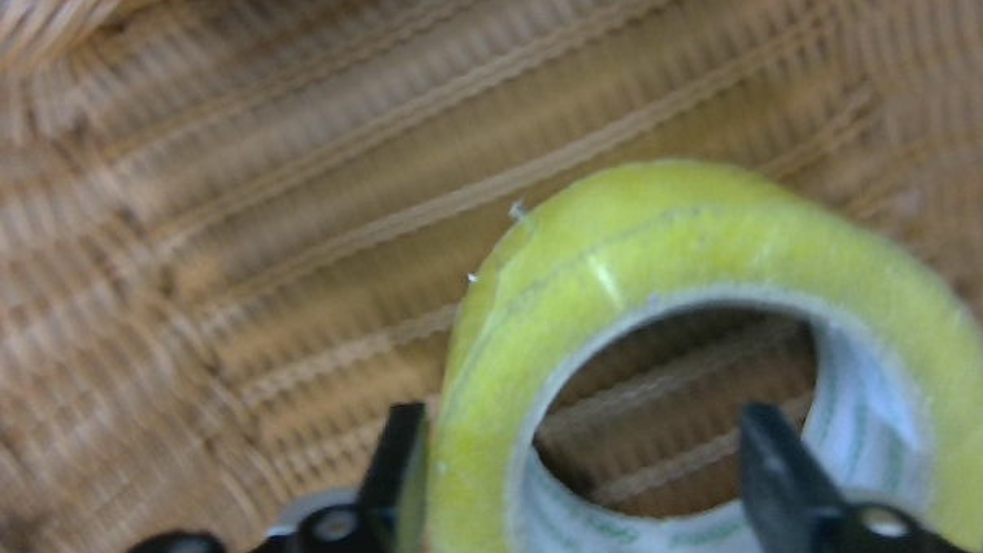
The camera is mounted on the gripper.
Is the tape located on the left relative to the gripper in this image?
no
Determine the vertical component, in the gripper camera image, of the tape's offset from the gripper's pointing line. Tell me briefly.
Move 41 mm up.
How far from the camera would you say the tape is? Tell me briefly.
Approximately 162 mm.
